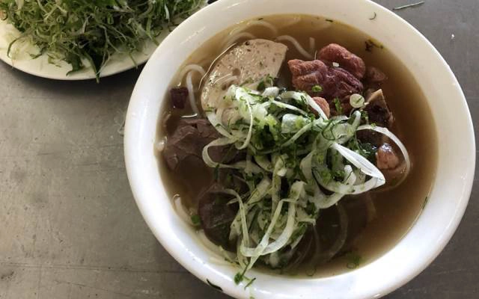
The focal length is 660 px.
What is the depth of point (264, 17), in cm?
42.6
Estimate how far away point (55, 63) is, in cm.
46.7
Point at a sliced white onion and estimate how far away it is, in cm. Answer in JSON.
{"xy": [359, 161], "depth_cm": 36.6}
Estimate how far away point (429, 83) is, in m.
0.39
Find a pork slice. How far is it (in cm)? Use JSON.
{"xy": [242, 68], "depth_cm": 42.8}
